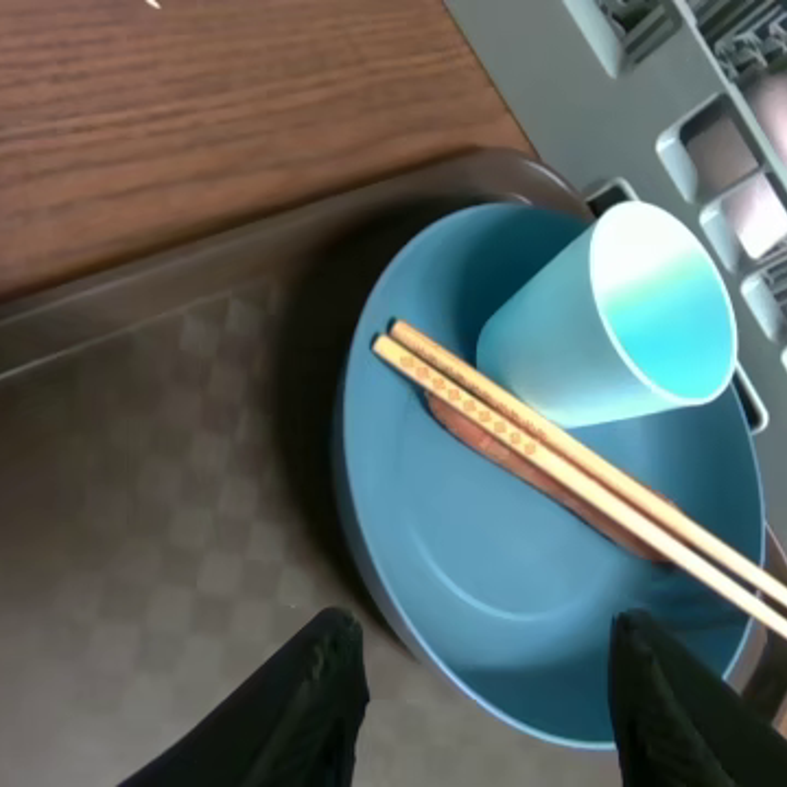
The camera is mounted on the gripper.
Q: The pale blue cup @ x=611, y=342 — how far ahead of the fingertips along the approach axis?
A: 14.3 cm
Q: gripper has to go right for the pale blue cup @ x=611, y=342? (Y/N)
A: Y
